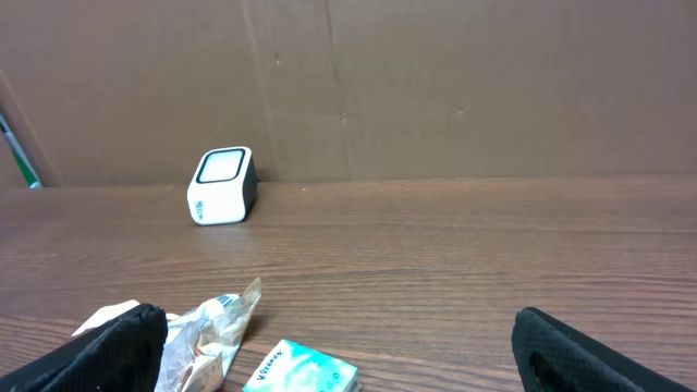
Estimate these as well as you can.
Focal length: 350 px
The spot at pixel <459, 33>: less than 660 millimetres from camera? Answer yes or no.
yes
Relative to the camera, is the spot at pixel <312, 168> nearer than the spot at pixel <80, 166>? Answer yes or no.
yes
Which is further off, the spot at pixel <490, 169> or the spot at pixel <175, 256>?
the spot at pixel <490, 169>
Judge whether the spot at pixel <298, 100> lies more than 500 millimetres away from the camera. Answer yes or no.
yes
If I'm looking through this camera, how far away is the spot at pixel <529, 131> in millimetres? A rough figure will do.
approx. 545 millimetres
